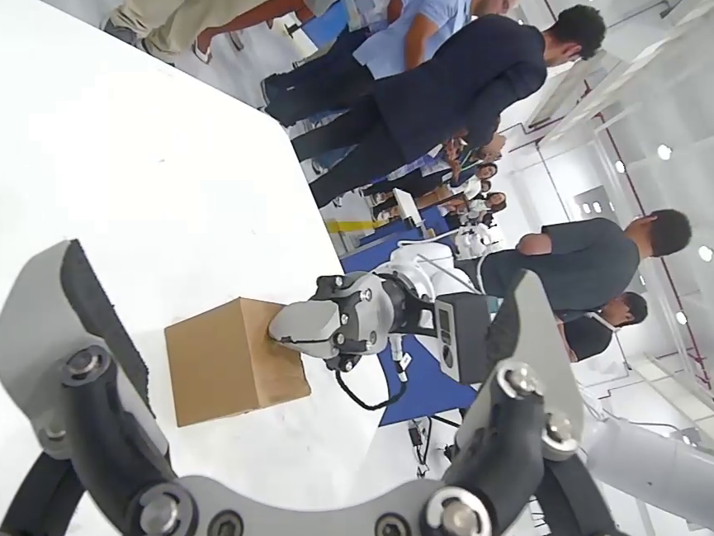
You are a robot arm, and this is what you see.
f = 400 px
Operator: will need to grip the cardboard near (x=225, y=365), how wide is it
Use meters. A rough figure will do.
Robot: 0.09 m
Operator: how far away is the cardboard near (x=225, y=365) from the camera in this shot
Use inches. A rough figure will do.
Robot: 12 in
